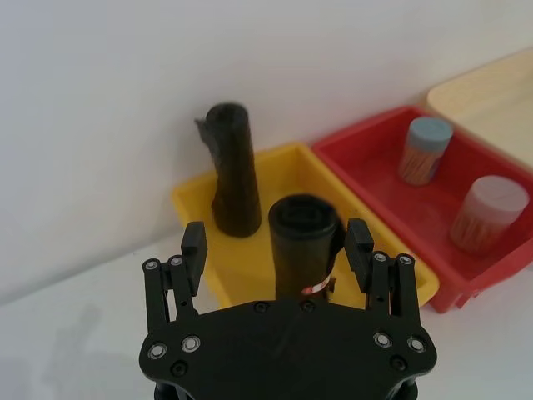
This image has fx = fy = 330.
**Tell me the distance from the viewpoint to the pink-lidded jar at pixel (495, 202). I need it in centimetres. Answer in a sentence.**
Its depth is about 32.1 cm.

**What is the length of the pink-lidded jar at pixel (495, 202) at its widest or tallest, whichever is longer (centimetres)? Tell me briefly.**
8.8 cm.

